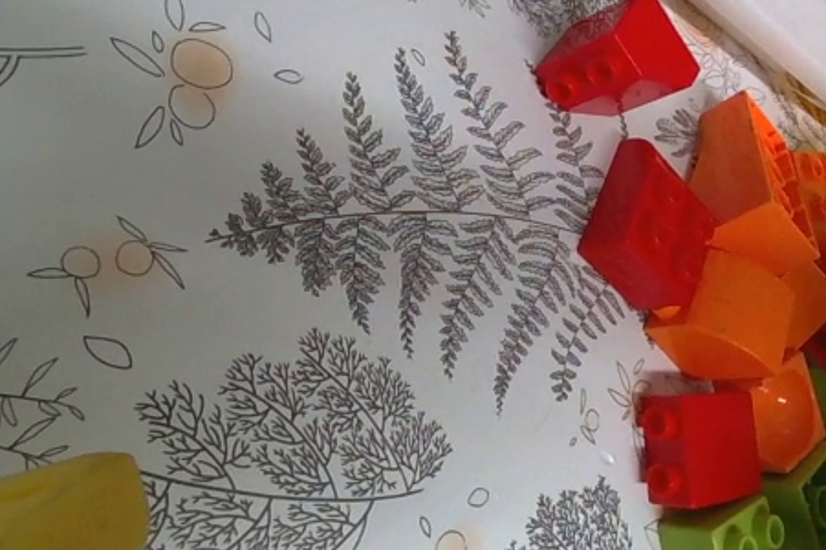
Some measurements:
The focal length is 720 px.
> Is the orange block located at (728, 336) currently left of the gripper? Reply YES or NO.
NO
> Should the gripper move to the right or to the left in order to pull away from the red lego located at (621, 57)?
Left
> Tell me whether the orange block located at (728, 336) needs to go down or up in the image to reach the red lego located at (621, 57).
Up
